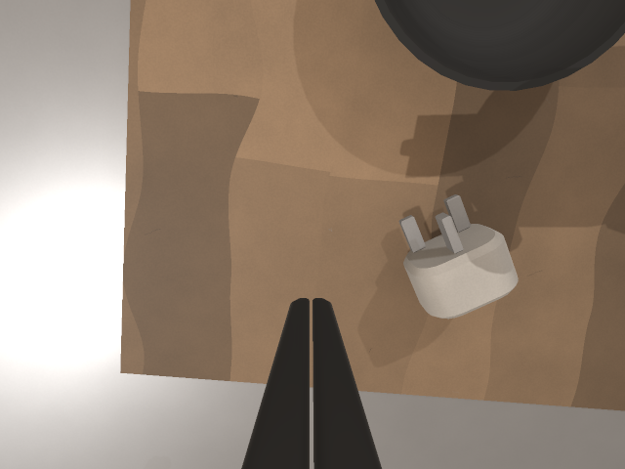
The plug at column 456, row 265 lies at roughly 6.6 inches from the camera.
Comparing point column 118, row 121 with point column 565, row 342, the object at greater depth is point column 565, row 342.
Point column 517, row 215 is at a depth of 7.9 inches.
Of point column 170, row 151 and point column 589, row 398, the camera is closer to point column 170, row 151.
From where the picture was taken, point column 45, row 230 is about 7.4 inches away.
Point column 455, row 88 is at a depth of 7.3 inches.
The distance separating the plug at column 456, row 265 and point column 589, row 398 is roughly 5.3 inches.
